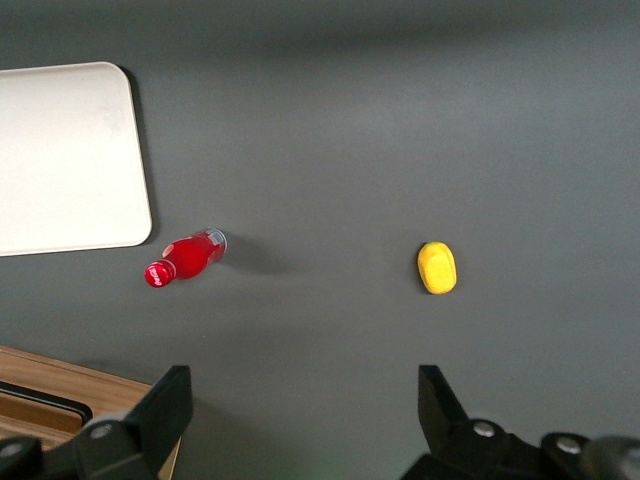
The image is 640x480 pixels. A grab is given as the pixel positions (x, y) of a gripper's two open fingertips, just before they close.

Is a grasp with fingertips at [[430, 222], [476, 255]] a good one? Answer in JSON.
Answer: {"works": false, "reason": "misses"}

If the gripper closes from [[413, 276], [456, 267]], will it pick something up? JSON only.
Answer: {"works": true}

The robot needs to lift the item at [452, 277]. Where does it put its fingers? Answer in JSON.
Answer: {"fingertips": [[411, 271], [456, 259]]}

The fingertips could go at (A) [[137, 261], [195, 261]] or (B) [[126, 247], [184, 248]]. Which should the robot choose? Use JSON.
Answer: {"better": "A", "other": "slips"}

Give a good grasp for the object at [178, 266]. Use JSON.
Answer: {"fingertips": [[160, 247], [185, 283]]}

